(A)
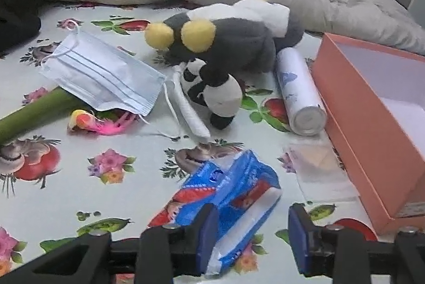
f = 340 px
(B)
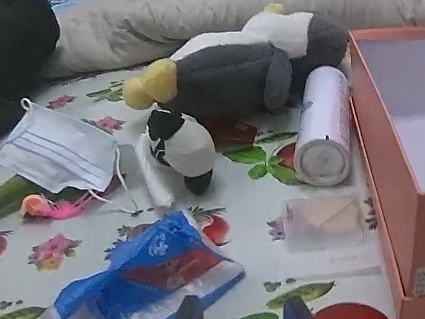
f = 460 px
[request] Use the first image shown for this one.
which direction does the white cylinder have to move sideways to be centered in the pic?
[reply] left
